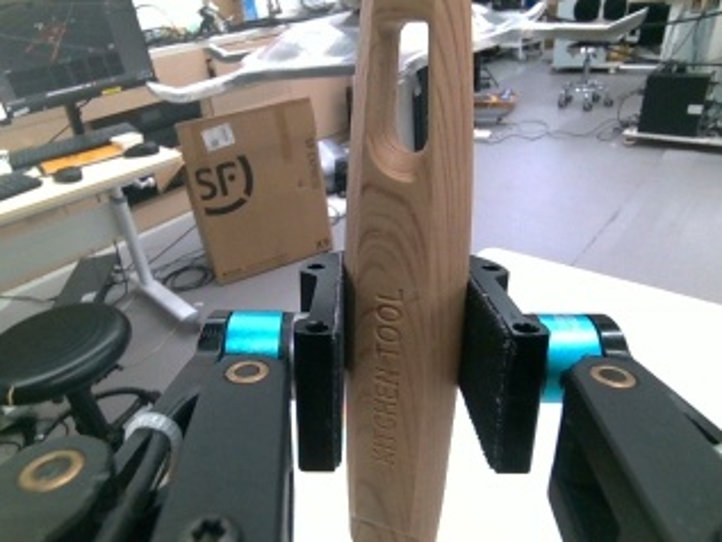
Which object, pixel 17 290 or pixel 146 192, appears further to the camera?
pixel 146 192

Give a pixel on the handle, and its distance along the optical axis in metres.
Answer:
(406, 260), 0.087 metres

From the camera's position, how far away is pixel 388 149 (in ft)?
0.279

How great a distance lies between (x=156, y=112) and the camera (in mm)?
2397

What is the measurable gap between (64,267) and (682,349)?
2416 millimetres

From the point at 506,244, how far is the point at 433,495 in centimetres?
209.8

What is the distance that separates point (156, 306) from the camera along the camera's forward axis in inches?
74.75

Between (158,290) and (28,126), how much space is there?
0.827 meters

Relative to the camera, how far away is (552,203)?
2.387 m

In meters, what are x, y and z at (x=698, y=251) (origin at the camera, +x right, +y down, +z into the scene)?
(1.298, -0.075, 1.920)

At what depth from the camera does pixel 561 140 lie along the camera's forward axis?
3.149 m

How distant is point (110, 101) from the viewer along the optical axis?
220.9 centimetres

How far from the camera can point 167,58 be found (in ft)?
7.803

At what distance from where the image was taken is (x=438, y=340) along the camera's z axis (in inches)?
3.60

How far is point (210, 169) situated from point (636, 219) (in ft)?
5.906

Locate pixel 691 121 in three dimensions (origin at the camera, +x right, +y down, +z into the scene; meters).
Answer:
(1.826, -0.827, 2.755)

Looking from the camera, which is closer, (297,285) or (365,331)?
(365,331)

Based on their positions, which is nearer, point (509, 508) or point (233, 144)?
point (509, 508)
